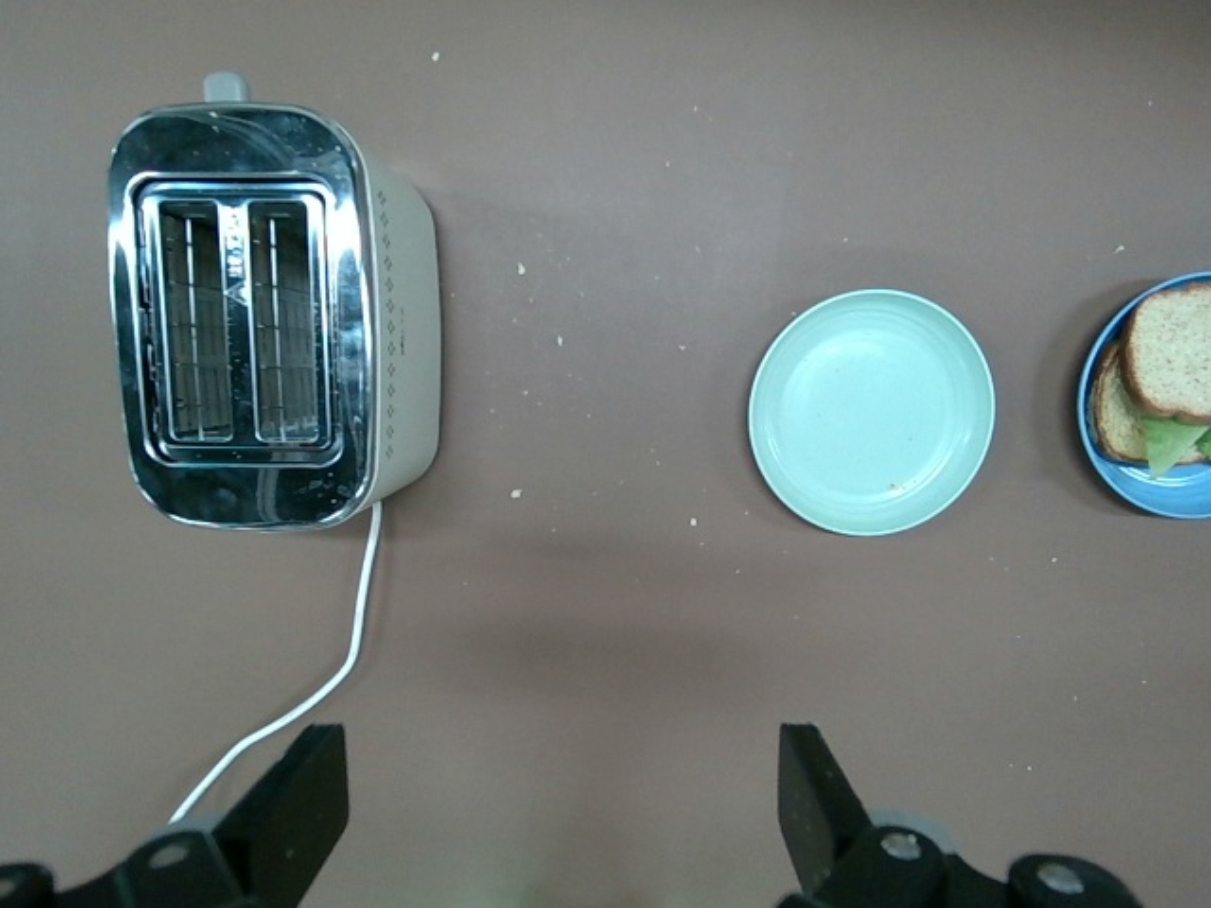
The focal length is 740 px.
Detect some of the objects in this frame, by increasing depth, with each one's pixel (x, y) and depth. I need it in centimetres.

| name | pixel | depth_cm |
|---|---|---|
| silver toaster | [275, 294] | 44.4 |
| sandwich | [1151, 386] | 56.3 |
| blue plate | [871, 411] | 60.0 |

